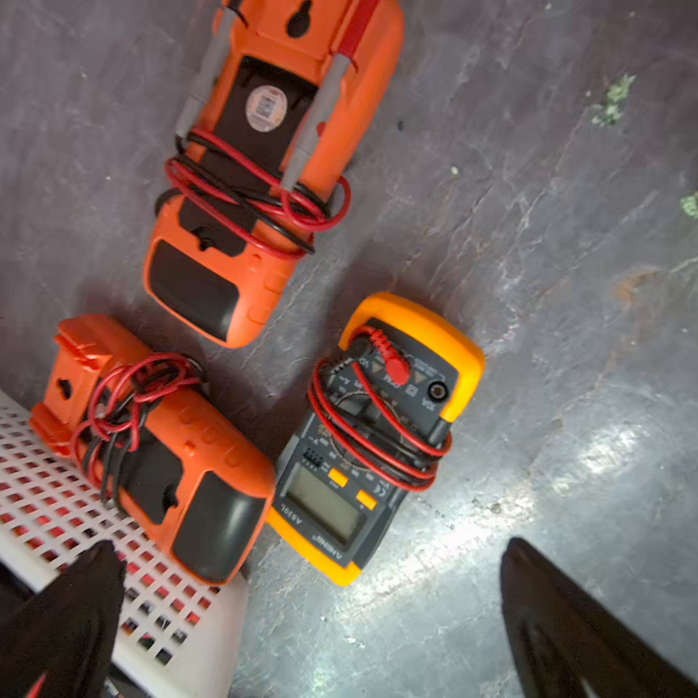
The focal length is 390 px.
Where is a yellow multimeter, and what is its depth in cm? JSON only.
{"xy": [367, 444], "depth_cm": 18.0}
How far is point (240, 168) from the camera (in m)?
0.188
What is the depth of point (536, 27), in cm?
18.2
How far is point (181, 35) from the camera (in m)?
0.233
